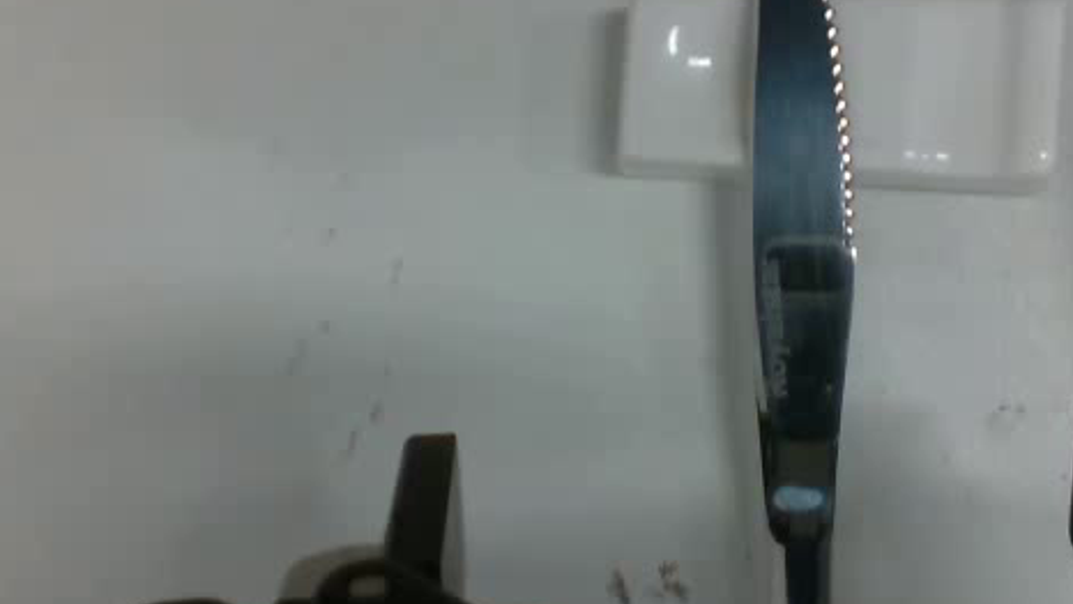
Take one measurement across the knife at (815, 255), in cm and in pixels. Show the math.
Real size ≈ 1.7 cm
Edge pixels: (753, 257), (854, 255)
Apparent size = √((854 − 753)² + (257 − 255)²) = 101 px
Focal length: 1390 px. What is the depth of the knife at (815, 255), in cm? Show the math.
Distance from the camera = focal length × real size ÷ apparent size = 1390 × 1.7 ÷ 101 = 23.4 cm
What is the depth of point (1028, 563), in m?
0.241
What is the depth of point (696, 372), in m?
0.253
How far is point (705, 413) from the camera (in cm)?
25.2
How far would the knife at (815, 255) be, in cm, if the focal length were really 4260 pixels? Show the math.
Distance from the camera = focal length × real size ÷ apparent size = 4260 × 1.7 ÷ 101 = 71.7 cm
